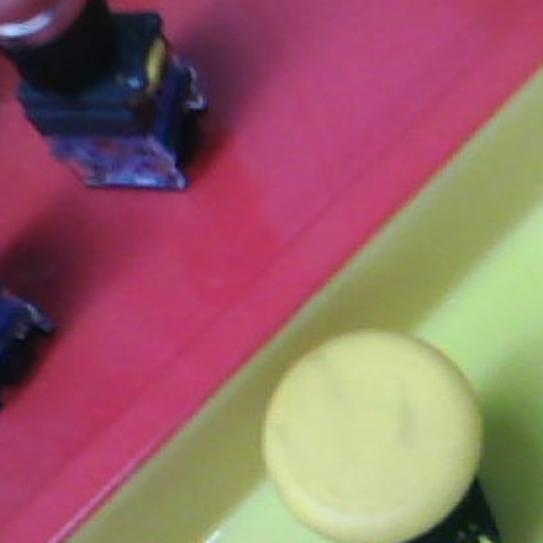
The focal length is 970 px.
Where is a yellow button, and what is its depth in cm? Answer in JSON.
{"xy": [370, 422], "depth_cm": 16.7}
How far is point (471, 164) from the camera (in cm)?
23.8
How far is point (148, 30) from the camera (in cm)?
24.6
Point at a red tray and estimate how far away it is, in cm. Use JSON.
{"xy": [349, 71], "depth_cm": 28.3}
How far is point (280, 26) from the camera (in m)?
0.294
